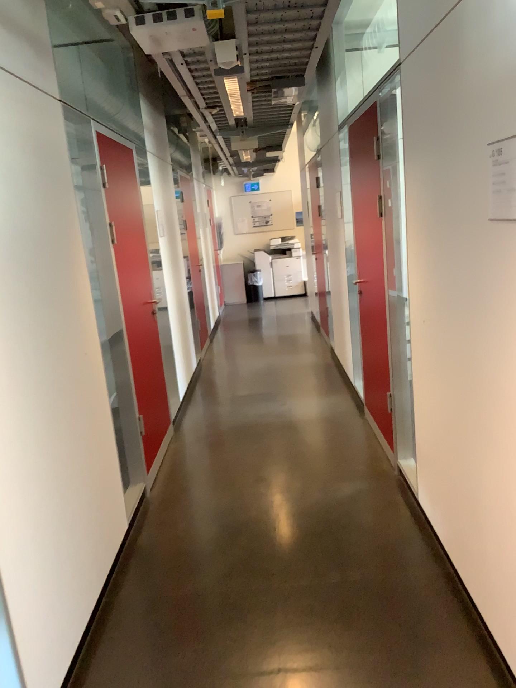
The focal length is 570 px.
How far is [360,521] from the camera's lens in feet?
9.58

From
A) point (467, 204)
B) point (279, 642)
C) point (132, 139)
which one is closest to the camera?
point (467, 204)

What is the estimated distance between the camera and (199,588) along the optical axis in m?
2.52

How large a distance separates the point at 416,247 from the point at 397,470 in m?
1.46

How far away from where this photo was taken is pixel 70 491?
218 centimetres

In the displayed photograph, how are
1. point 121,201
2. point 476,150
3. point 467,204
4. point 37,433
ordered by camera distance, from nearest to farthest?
1. point 476,150
2. point 467,204
3. point 37,433
4. point 121,201

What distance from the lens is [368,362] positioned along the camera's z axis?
369 cm

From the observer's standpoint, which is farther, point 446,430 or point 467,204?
point 446,430

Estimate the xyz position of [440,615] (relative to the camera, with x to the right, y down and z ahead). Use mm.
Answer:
(709, 1075, 2213)

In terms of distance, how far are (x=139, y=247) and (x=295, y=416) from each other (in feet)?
5.84

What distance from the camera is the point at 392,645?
2.09 meters

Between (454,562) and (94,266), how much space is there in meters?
2.14

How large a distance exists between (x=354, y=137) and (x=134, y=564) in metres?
2.92

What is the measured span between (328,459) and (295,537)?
3.01 ft

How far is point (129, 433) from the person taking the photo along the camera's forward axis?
3230 millimetres

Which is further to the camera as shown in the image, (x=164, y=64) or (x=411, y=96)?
(x=164, y=64)

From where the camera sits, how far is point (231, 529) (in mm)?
2988

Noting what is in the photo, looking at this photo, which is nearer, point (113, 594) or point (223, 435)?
point (113, 594)

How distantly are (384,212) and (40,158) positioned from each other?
5.89 ft

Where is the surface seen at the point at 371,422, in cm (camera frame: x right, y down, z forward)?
(80, 60, 405)

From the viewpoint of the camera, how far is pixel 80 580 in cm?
222

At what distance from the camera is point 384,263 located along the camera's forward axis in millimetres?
3227

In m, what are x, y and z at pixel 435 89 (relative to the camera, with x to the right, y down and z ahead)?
(0.64, -0.88, 2.05)
